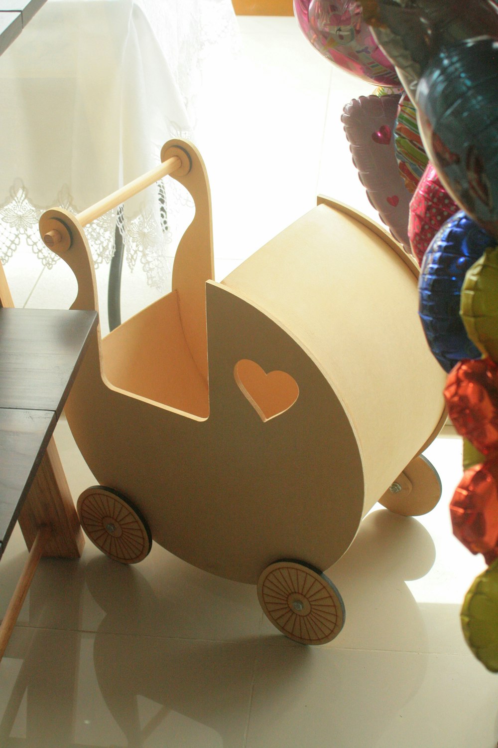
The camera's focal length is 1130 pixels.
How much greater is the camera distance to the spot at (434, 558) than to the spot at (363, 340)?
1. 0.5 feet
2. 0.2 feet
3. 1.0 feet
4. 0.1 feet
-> 3
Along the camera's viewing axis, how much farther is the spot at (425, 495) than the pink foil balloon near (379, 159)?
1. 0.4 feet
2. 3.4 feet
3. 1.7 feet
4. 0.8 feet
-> 3
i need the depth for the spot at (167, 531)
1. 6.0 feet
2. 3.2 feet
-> 1
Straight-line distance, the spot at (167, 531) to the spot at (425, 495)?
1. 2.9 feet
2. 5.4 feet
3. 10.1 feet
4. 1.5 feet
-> 4
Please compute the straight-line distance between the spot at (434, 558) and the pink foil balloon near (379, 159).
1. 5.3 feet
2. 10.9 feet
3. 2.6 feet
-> 3
